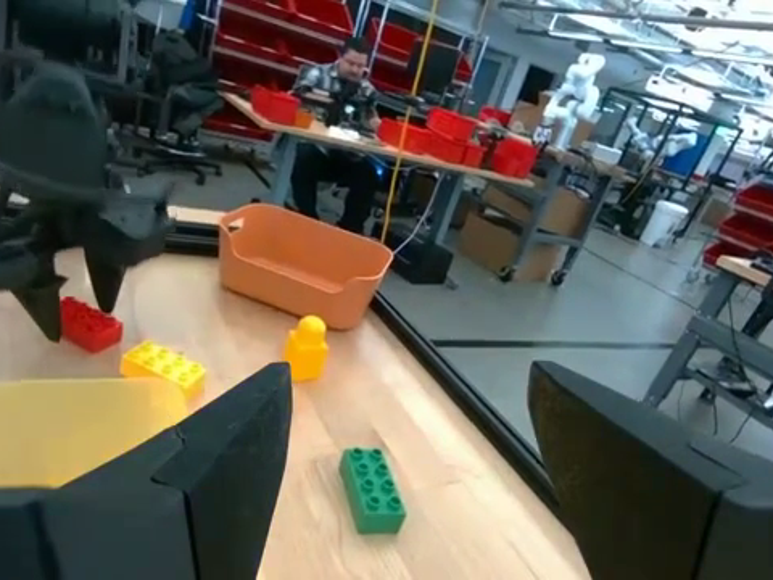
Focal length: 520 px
If y grows downward from the top of the photo, does the yellow block at pixel x=150, y=360 have a bigger y than the green block at pixel x=376, y=505?
1: yes
2: no
Answer: 2
In image pixels, stepping by dx = x of the green block at pixel x=376, y=505 minus x of the yellow block at pixel x=150, y=360 moves you which way, left or right?
1: left
2: right
Answer: 2
If this shot were printed on clear film and looked at from the back, would the green block at pixel x=376, y=505 appear on the left or right of the yellow block at pixel x=150, y=360?
1: left
2: right
Answer: 1
